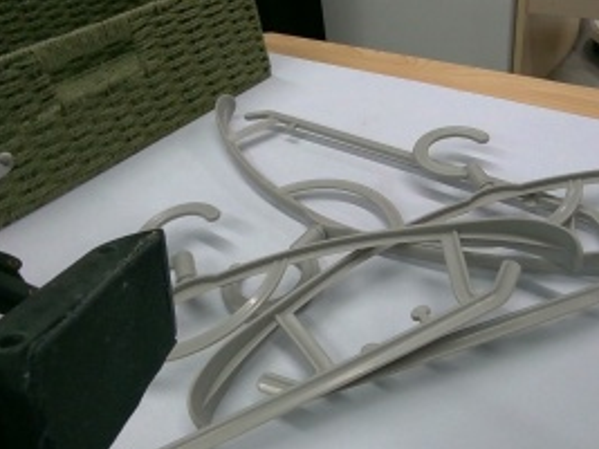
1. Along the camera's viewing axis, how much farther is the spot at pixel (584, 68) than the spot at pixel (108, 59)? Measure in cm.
The depth of the spot at pixel (584, 68) exceeds that of the spot at pixel (108, 59) by 120.0 cm.
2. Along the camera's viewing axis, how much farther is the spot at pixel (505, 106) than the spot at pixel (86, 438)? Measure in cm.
The depth of the spot at pixel (505, 106) exceeds that of the spot at pixel (86, 438) by 36.1 cm.
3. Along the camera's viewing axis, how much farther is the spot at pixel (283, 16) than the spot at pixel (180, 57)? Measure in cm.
The depth of the spot at pixel (283, 16) exceeds that of the spot at pixel (180, 57) by 111.9 cm.
